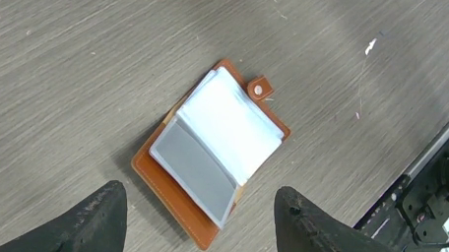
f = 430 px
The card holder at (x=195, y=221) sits 358 millimeters from the camera.
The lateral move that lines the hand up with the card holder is 6 millimeters to the left.
